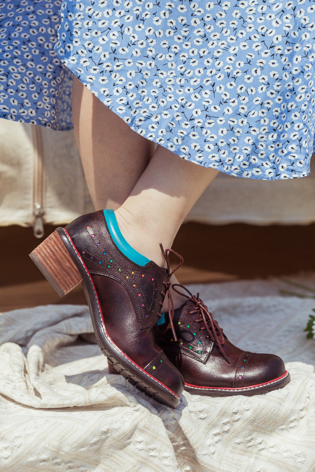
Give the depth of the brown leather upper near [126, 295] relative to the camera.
67.3 centimetres
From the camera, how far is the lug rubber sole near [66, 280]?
68.0 centimetres
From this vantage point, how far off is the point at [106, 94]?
63.9 centimetres
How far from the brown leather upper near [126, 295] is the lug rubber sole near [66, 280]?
7.6 centimetres
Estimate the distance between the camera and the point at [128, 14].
64.0 centimetres
